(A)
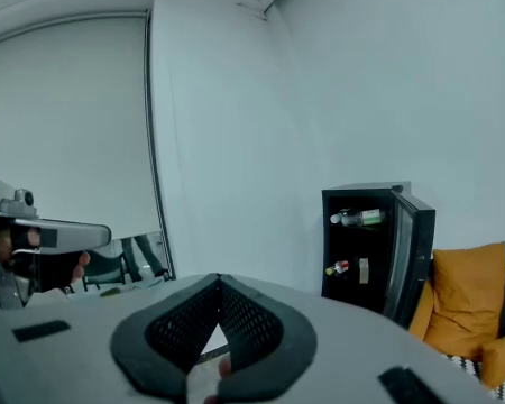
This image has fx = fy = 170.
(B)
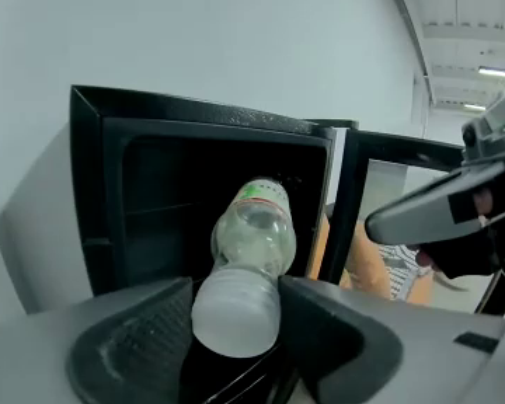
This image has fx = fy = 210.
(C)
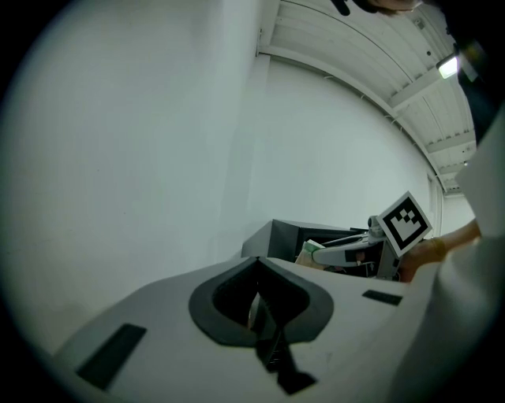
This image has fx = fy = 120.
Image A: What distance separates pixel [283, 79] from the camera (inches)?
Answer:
It's 47.6 in away.
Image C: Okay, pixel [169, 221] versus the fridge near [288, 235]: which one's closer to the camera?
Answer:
Pixel [169, 221], by the look of it.
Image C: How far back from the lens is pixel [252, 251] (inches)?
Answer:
It's about 28.3 in away.
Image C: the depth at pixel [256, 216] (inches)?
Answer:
Close to 29.0 in.
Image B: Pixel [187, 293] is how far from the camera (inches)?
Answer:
About 3.6 in.
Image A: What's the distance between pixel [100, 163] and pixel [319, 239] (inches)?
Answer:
Looks like 60.4 in.
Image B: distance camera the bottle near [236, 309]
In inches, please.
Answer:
3.6 in or so.
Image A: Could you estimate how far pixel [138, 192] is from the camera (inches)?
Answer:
Maybe 32.3 in.
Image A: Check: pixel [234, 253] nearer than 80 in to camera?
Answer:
Yep.
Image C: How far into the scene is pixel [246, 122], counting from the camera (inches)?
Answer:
The depth is 28.1 in.
